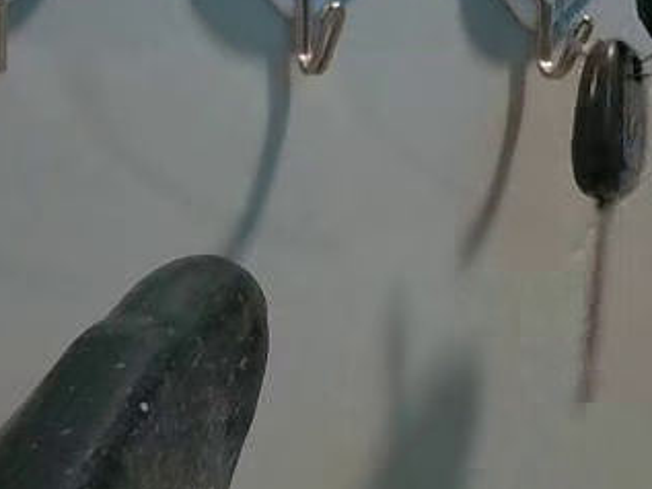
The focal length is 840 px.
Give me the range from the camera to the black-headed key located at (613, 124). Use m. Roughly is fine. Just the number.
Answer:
0.17
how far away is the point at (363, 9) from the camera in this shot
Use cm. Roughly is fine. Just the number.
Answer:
18
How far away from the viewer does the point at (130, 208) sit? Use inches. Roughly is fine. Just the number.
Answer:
7
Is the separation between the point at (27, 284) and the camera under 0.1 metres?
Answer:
nope
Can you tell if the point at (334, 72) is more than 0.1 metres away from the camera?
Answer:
yep
